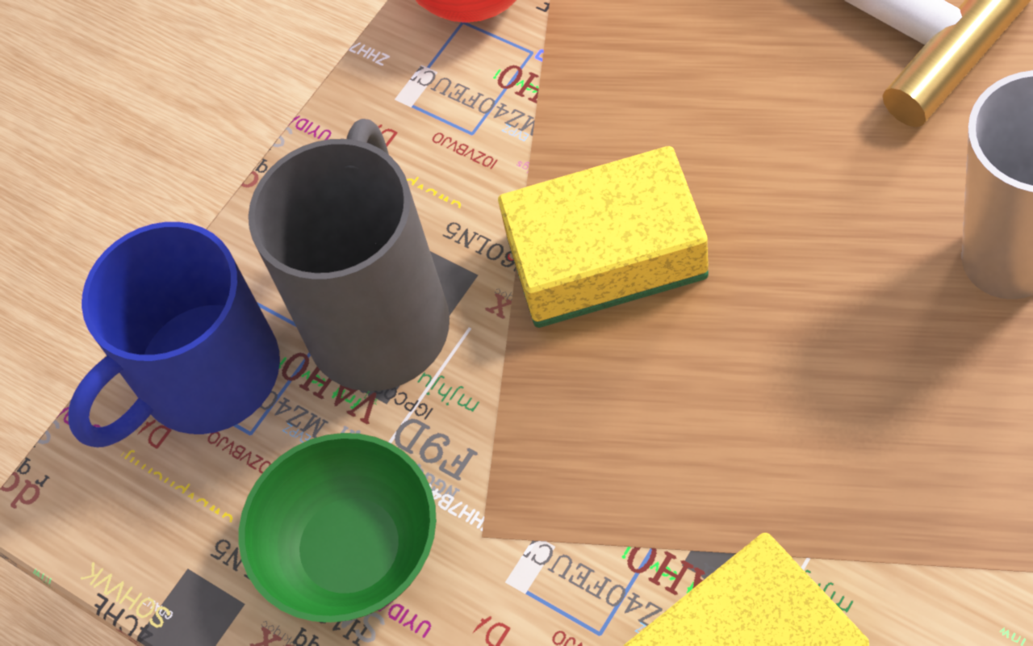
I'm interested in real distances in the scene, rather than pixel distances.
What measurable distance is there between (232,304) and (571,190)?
0.181 m

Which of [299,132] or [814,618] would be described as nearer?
[814,618]

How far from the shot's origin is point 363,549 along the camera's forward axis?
0.789 metres

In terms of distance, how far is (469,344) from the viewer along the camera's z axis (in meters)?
0.839

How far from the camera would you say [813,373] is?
2.651 feet

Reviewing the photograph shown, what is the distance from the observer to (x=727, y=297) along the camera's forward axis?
83.4 cm

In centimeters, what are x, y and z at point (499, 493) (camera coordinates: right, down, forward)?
(-0.8, 8.3, 79.8)

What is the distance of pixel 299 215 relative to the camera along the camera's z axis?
0.801 meters

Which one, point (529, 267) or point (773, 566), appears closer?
point (773, 566)

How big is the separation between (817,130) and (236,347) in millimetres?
327

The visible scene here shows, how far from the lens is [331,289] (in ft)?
2.431

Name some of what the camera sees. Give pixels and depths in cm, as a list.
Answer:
- sponge (604, 237): 81.3 cm

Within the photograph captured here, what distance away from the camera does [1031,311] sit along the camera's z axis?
2.657 ft

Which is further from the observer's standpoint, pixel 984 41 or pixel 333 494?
pixel 984 41

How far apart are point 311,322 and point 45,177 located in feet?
3.858

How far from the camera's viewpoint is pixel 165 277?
83.3 centimetres

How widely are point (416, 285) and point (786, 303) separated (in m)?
0.191

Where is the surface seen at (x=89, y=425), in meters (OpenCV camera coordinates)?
(-0.204, 0.049, 0.784)
